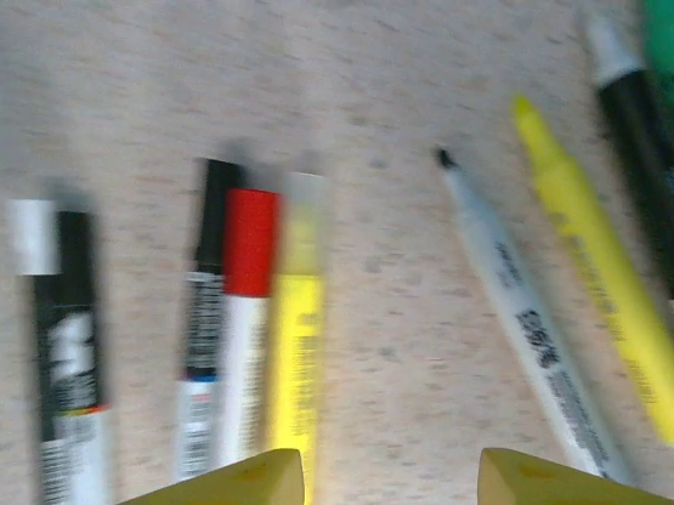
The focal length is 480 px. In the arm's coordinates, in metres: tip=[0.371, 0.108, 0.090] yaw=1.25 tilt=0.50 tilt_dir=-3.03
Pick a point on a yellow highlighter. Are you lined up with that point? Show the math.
Yellow highlighter: at (666, 382)
Going straight down, the gripper lands at: (438, 390)
Offset right in the picture ≈ 0.070 m
Offset up in the picture ≈ 0.008 m
Picture right, in the arm's axes = (cos(yaw), sin(yaw)) = (cos(1.25), sin(1.25)) = (0.315, 0.949)
Picture up, in the arm's axes = (-sin(yaw), cos(yaw)) = (-0.949, 0.315)
Move = offset right × picture right + offset up × picture up = 0.070 × (0.315, 0.949) + 0.008 × (-0.949, 0.315) = (0.014, 0.069) m
Goal = tip + move = (0.371, 0.108) + (0.014, 0.069) = (0.385, 0.177) m
Distance to move = √(0.014² + 0.069²) = 0.070 m
Lined up (within 0.02 m)? 0.070 ≥ 0.02, so no
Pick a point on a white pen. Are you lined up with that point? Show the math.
White pen: at (573, 415)
Going straight down, the gripper lands at: (438, 390)
Offset right in the picture ≈ 0.045 m
Offset up in the picture ≈ -0.005 m
Picture right, in the arm's axes = (cos(yaw), sin(yaw)) = (cos(1.25), sin(1.25)) = (0.315, 0.949)
Picture up, in the arm's axes = (-sin(yaw), cos(yaw)) = (-0.949, 0.315)
Move = offset right × picture right + offset up × picture up = 0.045 × (0.315, 0.949) + (-0.005) × (-0.949, 0.315) = (0.019, 0.041) m
Goal = tip + move = (0.371, 0.108) + (0.019, 0.041) = (0.390, 0.149) m
Distance to move = √(0.019² + 0.041²) = 0.045 m
Lined up (within 0.02 m)? 0.045 ≥ 0.02, so no
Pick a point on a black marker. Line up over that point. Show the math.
Black marker: at (668, 200)
Going straight down, the gripper lands at: (438, 390)
Offset right in the picture ≈ 0.070 m
Offset up in the picture ≈ 0.061 m
Picture right, in the arm's axes = (cos(yaw), sin(yaw)) = (cos(1.25), sin(1.25)) = (0.315, 0.949)
Picture up, in the arm's axes = (-sin(yaw), cos(yaw)) = (-0.949, 0.315)
Move = offset right × picture right + offset up × picture up = 0.070 × (0.315, 0.949) + 0.061 × (-0.949, 0.315) = (-0.036, 0.086) m
Goal = tip + move = (0.371, 0.108) + (-0.036, 0.086) = (0.335, 0.194) m
Distance to move = √((-0.036)² + 0.086²) = 0.093 m
Lined up to begin with (within 0.02 m)? 0.093 ≥ 0.02, so no
